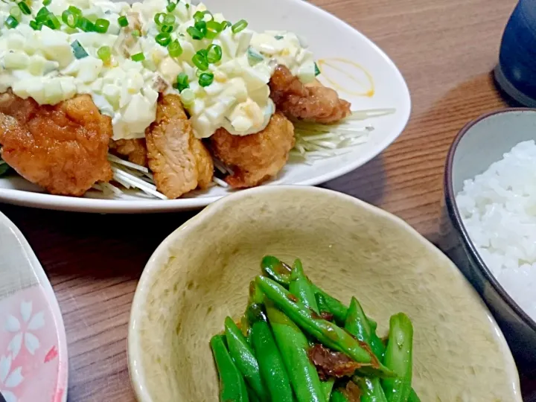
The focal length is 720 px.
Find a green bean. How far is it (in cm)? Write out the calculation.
Position in the image: (319, 325)
Opposite edges: (255, 281), (392, 374)
Apparent size = √((392 - 255)² + (374 - 281)²) = 166 px
True size ≈ 6.2 cm
Depth = focal length × true size / apparent size = 720 × 6.2 / 166 = 26.9 cm
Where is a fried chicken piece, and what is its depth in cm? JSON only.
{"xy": [51, 141], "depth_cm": 31.9}
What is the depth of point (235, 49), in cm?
35.5
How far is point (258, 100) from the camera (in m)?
0.348
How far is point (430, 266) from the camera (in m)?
0.290
